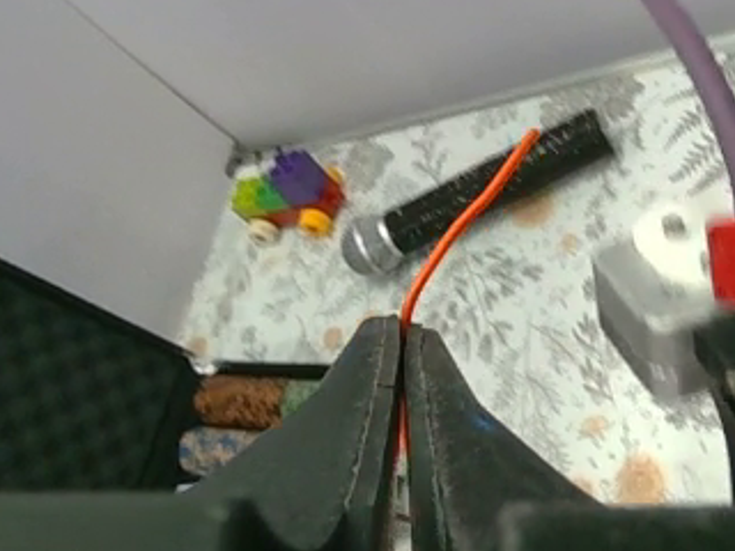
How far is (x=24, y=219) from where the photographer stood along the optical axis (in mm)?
773

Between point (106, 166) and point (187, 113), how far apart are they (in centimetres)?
12.3

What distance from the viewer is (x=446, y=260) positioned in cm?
71.7

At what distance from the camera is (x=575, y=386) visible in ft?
1.951

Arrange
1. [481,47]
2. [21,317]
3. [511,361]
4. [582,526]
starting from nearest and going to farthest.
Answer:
[582,526], [511,361], [21,317], [481,47]

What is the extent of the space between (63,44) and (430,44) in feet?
1.095

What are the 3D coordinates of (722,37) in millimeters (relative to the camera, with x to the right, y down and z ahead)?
(274, -184, 674)

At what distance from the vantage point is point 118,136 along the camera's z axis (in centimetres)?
86.2

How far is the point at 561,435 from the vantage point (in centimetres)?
58.4

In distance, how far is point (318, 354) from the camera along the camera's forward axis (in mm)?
751

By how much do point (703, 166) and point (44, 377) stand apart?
51.1cm

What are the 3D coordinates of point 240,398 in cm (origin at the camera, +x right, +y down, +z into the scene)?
(-9.8, 9.5, 71.0)

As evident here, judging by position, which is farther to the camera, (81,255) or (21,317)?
(81,255)

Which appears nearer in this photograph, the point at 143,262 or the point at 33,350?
the point at 33,350

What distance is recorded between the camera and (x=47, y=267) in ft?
2.576

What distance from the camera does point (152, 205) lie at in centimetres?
88.5

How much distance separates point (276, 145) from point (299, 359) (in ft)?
0.972

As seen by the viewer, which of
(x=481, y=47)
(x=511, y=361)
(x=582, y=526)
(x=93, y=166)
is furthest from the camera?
(x=93, y=166)

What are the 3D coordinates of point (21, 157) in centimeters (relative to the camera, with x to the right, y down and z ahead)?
(-29.4, -10.1, 77.7)

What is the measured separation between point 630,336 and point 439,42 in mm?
604

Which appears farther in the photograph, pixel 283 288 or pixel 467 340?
pixel 283 288

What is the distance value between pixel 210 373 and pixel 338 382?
2.151ft

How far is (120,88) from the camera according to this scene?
86.8 centimetres
